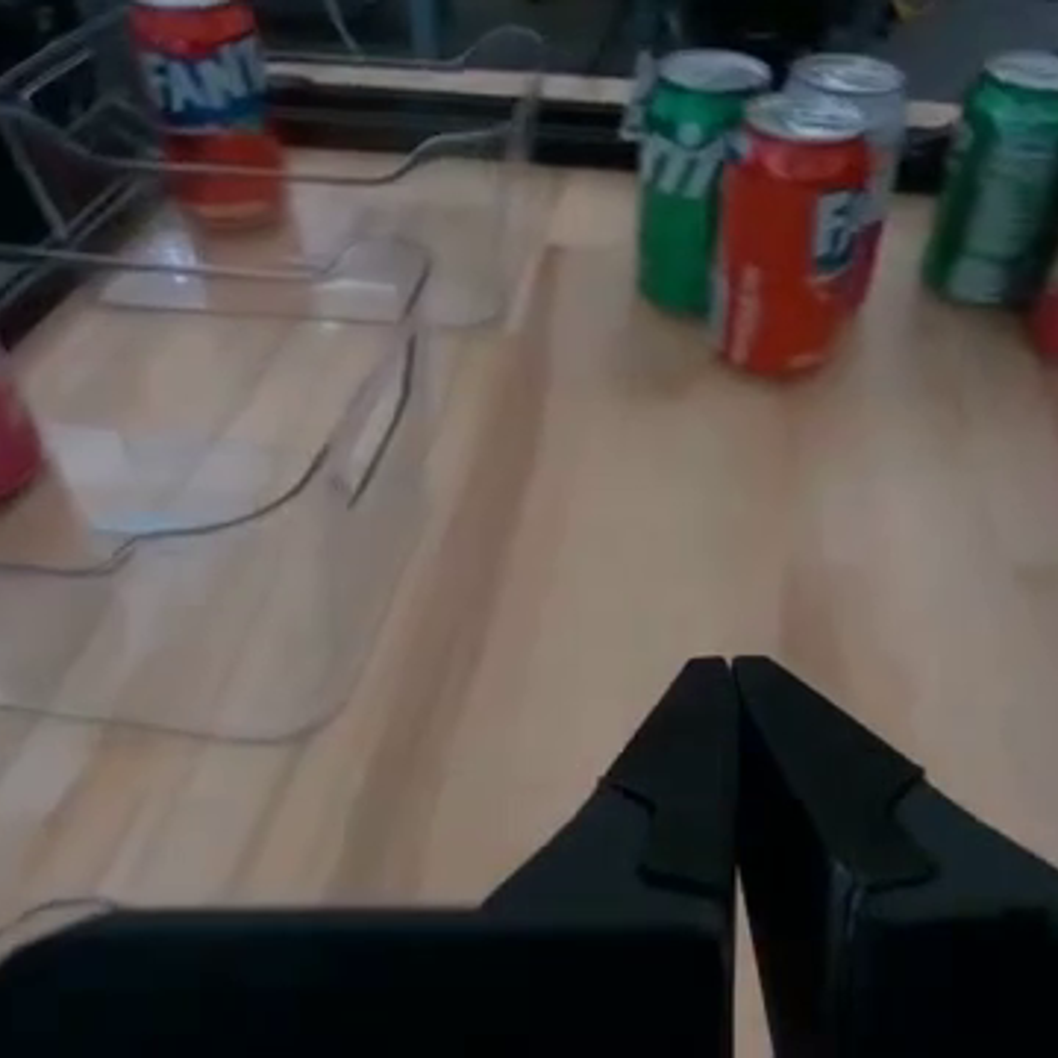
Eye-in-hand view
Input: A crop window is centered on the red soda can at (794, 180). To re-center it on the green can at (1024, 121), which way should it slide, right or left? Answer in JSON.
Output: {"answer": "right"}
Input: If a robot told to pick up whichever of the red soda can at (794, 180) or the green can at (1024, 121) is on the right grabbed the wrong one, which did it grab? Answer in JSON.
Output: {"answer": "the red soda can"}
